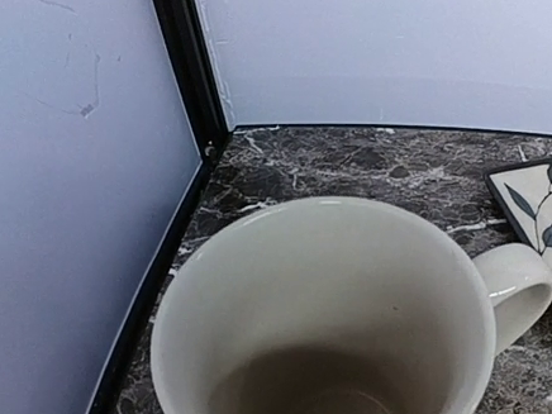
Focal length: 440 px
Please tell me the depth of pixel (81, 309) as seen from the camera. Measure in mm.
The camera is 289 millimeters from pixel (81, 309).
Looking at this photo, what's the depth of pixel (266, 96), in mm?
Its depth is about 456 millimeters.
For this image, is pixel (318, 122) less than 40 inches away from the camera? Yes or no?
Yes
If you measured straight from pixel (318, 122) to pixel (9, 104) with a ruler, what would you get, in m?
Around 0.316 meters, point to point.
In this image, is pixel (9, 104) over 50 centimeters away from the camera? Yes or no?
No
